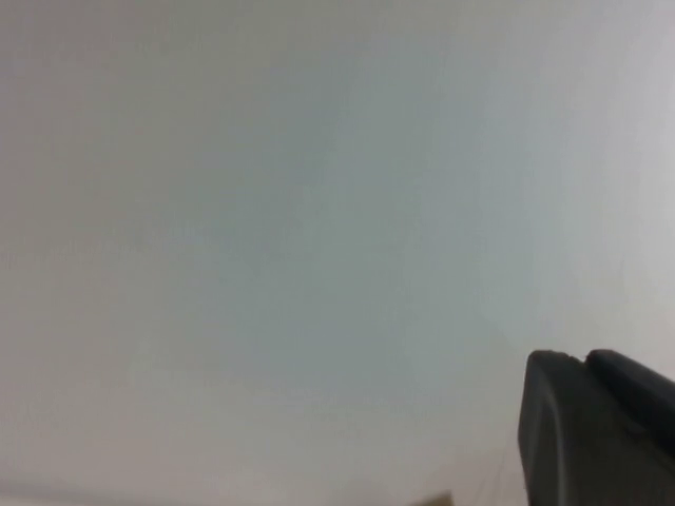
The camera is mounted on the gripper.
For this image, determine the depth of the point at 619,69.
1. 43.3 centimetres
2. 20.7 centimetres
1
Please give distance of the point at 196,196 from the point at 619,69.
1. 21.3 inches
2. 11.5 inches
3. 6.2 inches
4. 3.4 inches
2
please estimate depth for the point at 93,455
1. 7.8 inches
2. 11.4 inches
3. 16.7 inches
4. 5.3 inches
3
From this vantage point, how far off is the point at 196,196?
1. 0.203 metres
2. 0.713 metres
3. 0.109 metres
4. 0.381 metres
4
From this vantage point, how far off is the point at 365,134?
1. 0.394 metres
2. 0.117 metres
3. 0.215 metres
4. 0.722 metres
1
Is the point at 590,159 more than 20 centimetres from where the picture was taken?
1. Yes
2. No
1
